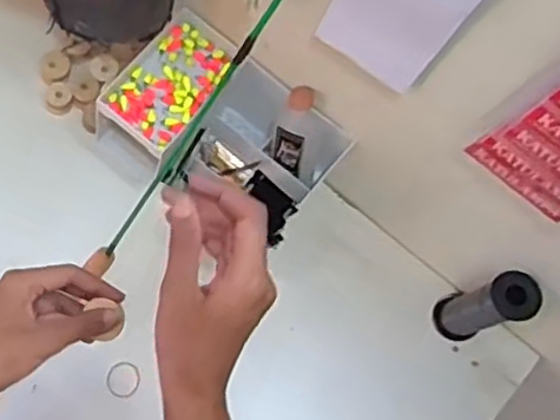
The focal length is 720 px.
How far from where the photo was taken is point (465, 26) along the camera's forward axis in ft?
2.005

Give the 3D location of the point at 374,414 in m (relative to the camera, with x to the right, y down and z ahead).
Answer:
(0.097, 0.227, 0.818)

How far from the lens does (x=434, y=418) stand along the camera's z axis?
820mm

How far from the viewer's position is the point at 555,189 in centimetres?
64.6

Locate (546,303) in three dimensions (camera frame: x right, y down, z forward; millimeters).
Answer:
(242, 96, 772)

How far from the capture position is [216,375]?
0.447 metres

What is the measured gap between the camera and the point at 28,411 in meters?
0.706

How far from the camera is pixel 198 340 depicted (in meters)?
0.444

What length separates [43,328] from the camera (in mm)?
490

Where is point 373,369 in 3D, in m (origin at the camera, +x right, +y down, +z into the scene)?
(0.096, 0.181, 0.837)

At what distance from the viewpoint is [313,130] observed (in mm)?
798

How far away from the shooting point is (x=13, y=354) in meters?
0.473
